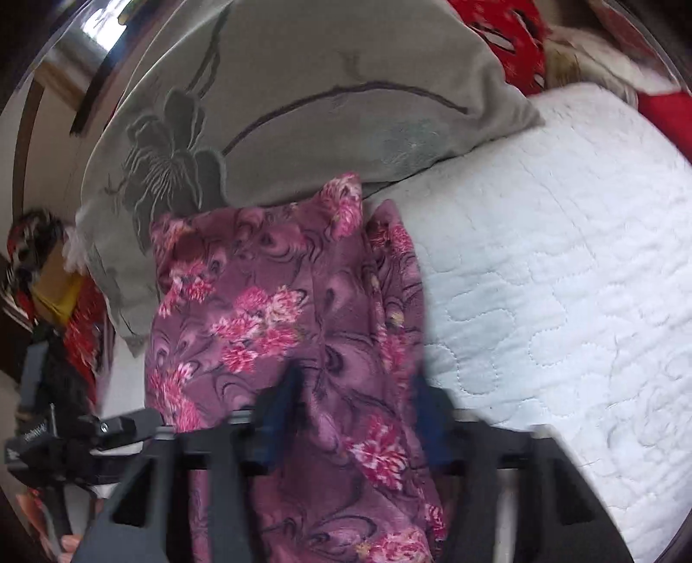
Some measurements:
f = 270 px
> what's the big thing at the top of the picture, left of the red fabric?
it's a grey pillow with a flower design on it.
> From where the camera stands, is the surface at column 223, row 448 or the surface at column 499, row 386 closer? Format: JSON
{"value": "surface at column 223, row 448"}
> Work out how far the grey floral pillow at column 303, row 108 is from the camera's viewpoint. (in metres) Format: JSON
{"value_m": 0.144}
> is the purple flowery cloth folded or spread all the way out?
it's folded into a long, narrow shape.
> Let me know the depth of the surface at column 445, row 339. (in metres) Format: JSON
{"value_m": 0.121}
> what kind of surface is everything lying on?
a white quilted bed cover or mattress
